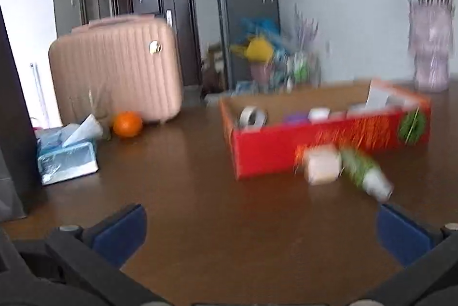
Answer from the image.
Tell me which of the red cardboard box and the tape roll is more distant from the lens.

The tape roll lies farther out.

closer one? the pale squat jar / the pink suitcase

The pale squat jar is nearer the lens.

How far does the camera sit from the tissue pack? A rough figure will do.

About 528 millimetres from the camera.

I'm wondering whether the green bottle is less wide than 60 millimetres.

yes

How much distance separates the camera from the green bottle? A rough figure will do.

I'd say 434 millimetres.

